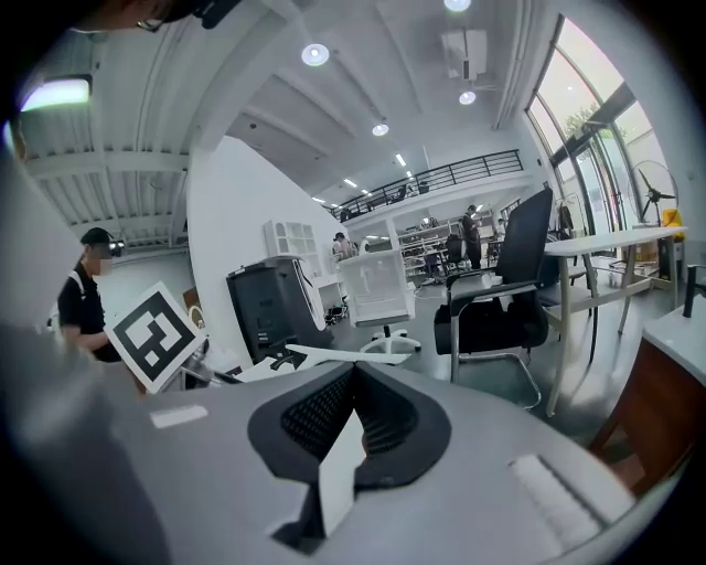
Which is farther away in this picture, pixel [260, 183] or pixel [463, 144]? The farther one is pixel [463, 144].
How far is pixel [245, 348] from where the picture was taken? Looks like 1.29 metres.
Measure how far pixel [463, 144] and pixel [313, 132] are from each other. 4.81 metres or so.
